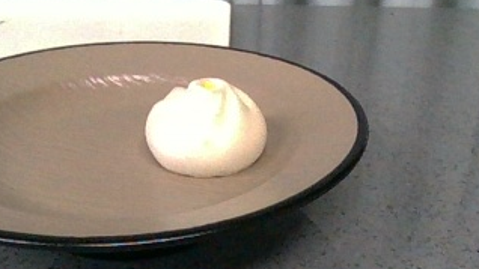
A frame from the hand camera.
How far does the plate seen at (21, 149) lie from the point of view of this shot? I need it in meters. Close to 0.299m.
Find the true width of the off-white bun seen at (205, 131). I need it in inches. Around 2.2in, I'd say.
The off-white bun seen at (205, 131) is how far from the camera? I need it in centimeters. Its depth is about 26.8cm.
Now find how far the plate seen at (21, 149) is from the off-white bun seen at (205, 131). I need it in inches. They're about 3.9in apart.
